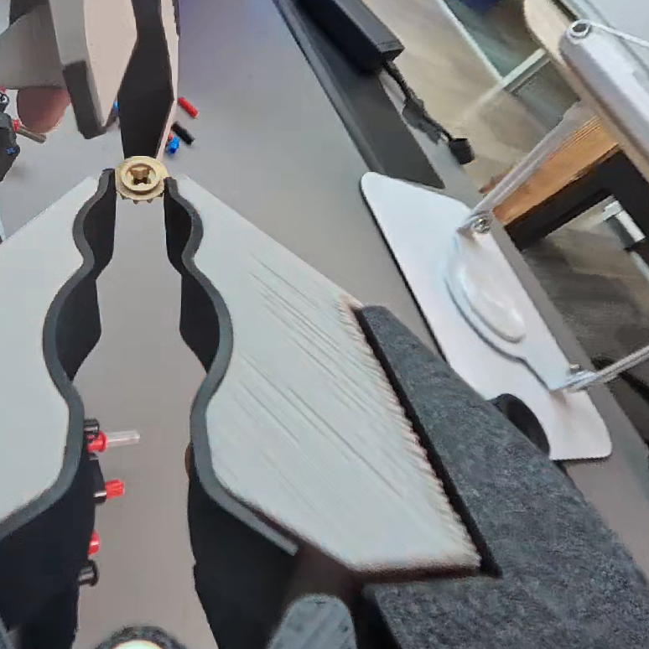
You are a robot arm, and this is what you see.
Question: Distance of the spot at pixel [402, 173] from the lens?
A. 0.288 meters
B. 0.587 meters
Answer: B. 0.587 meters

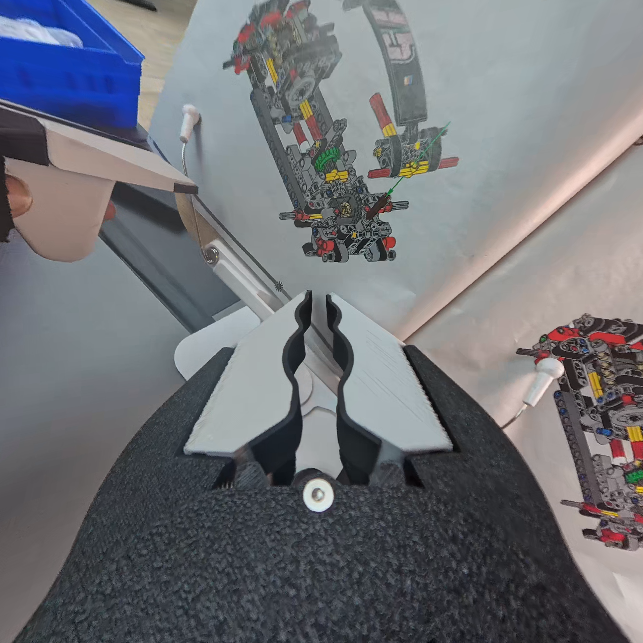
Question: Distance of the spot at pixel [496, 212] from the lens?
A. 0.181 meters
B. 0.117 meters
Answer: B. 0.117 meters

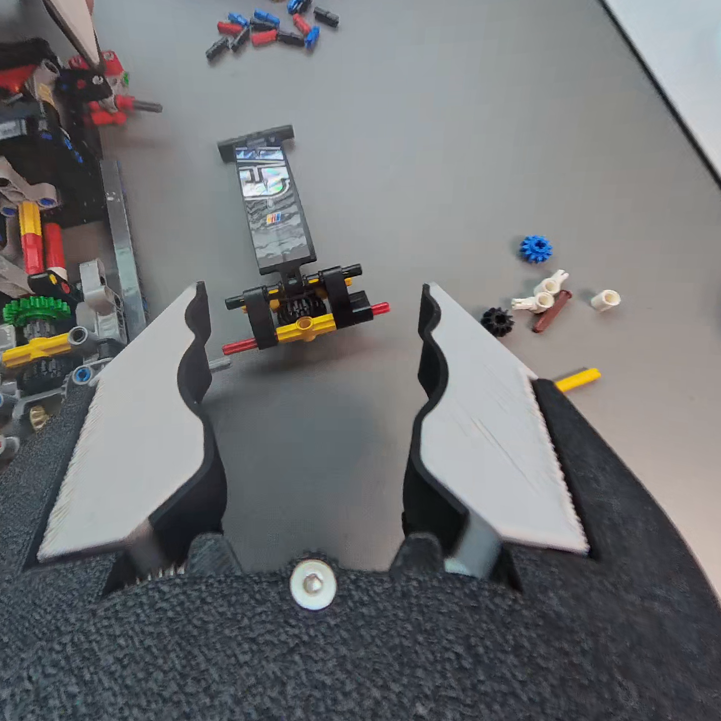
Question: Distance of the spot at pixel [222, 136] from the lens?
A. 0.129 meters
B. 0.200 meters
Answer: B. 0.200 meters

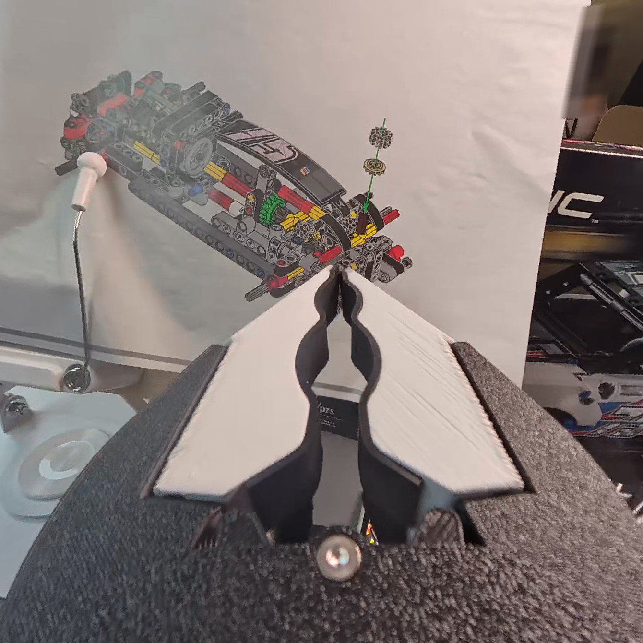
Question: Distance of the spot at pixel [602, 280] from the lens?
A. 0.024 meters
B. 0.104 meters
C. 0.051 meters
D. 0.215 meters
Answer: D. 0.215 meters

